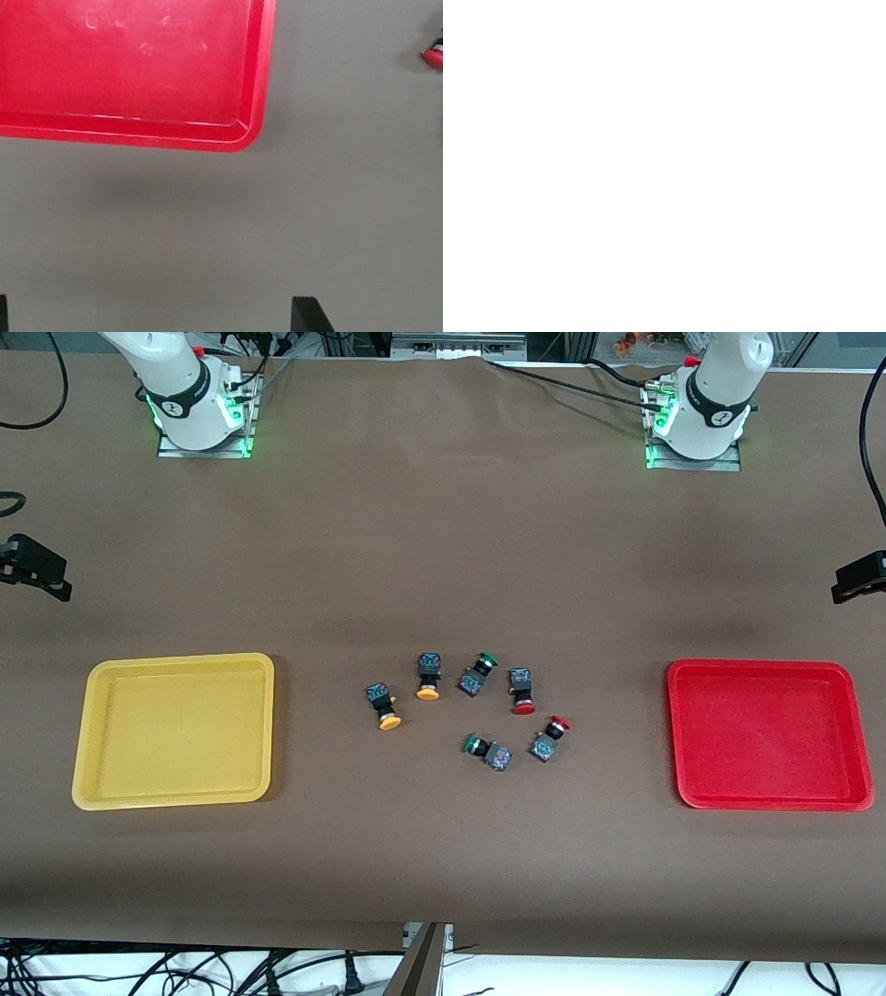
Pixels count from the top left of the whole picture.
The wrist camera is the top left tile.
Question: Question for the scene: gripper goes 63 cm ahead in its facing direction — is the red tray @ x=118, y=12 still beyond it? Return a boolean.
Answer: false

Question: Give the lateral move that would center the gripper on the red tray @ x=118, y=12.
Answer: My estimate is 59 mm to the left.

